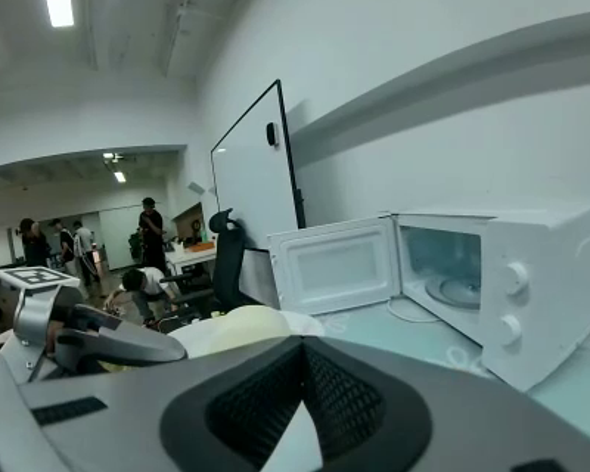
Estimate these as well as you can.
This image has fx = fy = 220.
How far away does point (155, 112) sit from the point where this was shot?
Approx. 2.342 meters.

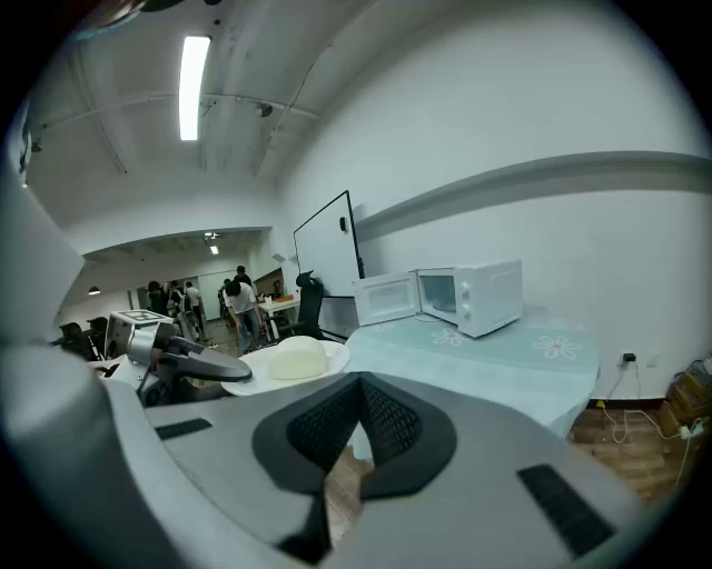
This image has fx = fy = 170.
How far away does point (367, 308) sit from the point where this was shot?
Approx. 0.889 meters.

